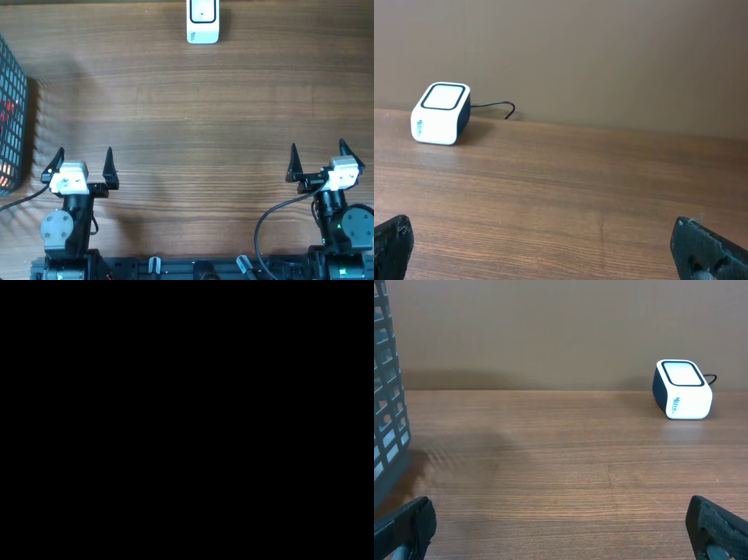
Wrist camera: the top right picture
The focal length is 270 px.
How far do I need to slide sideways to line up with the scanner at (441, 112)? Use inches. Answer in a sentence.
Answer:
The lateral shift required before the jaws line up with the scanner at (441, 112) is 7.4 inches left.
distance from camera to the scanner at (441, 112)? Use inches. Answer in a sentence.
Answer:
Looking through the camera, the scanner at (441, 112) is about 19.5 inches away.
